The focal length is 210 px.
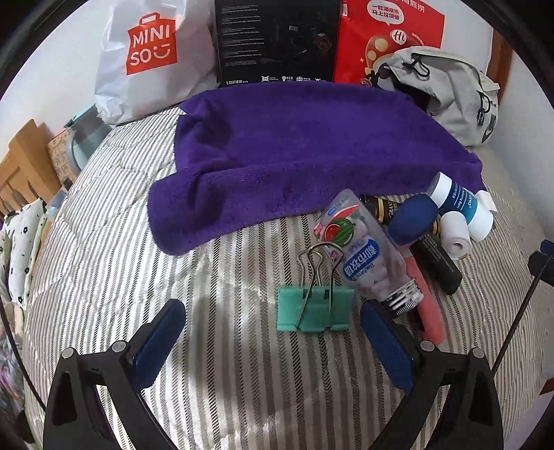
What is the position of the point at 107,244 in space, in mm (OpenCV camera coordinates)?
(-148, 4, 147)

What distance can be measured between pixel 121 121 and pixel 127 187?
0.221 m

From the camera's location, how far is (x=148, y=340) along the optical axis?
0.069 metres

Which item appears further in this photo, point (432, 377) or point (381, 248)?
point (381, 248)

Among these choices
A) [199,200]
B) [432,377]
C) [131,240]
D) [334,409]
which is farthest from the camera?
[131,240]

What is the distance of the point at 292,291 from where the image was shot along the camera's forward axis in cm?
11.1

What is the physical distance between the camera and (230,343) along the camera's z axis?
0.110 metres

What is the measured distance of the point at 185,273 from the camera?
5.31 inches

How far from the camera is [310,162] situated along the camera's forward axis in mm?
137

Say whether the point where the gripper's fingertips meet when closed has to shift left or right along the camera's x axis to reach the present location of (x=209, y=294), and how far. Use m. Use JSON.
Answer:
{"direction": "left", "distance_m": 0.040}

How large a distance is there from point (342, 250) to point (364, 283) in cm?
2.3

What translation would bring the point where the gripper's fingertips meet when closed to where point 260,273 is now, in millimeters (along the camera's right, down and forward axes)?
(-8, -13, 4)

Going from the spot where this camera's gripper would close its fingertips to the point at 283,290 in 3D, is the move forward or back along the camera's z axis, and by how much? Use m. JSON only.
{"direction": "back", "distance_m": 0.019}

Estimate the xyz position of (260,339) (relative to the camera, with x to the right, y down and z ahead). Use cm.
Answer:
(-0.7, 5.7, 11.2)

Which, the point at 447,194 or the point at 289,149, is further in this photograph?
the point at 289,149

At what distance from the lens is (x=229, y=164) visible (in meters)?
0.147

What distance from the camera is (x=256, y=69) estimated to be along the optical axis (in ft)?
0.952

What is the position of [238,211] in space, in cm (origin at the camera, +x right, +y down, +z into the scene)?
(-2.5, -2.0, 14.6)

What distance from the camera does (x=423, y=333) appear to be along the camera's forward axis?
0.103 metres

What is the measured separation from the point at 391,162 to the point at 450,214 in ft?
0.225

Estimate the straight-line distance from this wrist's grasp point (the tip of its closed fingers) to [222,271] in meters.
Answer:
0.036

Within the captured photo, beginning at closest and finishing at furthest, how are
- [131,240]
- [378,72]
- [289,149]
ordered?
[131,240] → [289,149] → [378,72]

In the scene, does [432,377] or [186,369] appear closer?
[432,377]

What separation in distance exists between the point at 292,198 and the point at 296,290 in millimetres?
67

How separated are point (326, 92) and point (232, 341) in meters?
0.334

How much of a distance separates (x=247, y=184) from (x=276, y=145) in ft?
0.302

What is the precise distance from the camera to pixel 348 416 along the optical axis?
0.275ft
